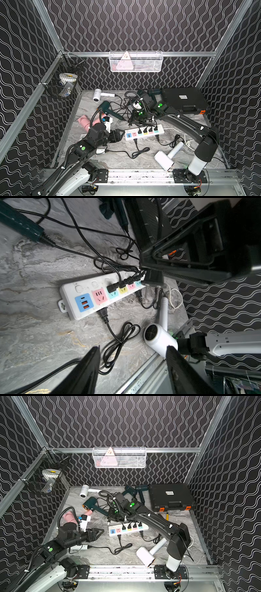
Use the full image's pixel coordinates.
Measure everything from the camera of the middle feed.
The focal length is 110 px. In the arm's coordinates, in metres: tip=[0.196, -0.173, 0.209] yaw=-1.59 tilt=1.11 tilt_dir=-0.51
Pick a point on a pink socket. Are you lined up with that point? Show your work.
Pink socket: pixel (99, 296)
Where the gripper would land if lowered vertically: (66, 348)
Error right in the image ≈ 0.039 m
Error up in the image ≈ 0.112 m
Image right, in the arm's axes = (cos(yaw), sin(yaw)) = (cos(-1.59), sin(-1.59)) = (-0.019, -1.000)
Image up, in the arm's axes = (-sin(yaw), cos(yaw)) = (1.000, -0.019)
Move = error right * image right + error up * image up = 0.039 * (-0.019, -1.000) + 0.112 * (1.000, -0.019) = (0.111, -0.041) m
Goal = tip + move = (0.196, -0.173) + (0.111, -0.041) = (0.307, -0.214) m
Distance to move = sqrt(0.111^2 + (-0.041)^2) = 0.118 m
Lined up (within 0.02 m)? 0.118 >= 0.02, so no
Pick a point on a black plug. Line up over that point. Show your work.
Black plug: pixel (140, 293)
Where the gripper would land if lowered vertically: (66, 348)
Error right in the image ≈ 0.202 m
Error up in the image ≈ 0.173 m
Image right, in the arm's axes = (cos(yaw), sin(yaw)) = (cos(-1.59), sin(-1.59)) = (-0.019, -1.000)
Image up, in the arm's axes = (-sin(yaw), cos(yaw)) = (1.000, -0.019)
Move = error right * image right + error up * image up = 0.202 * (-0.019, -1.000) + 0.173 * (1.000, -0.019) = (0.169, -0.205) m
Goal = tip + move = (0.196, -0.173) + (0.169, -0.205) = (0.365, -0.378) m
Distance to move = sqrt(0.169^2 + (-0.205)^2) = 0.266 m
Lined up already (within 0.02 m)? 0.266 >= 0.02, so no
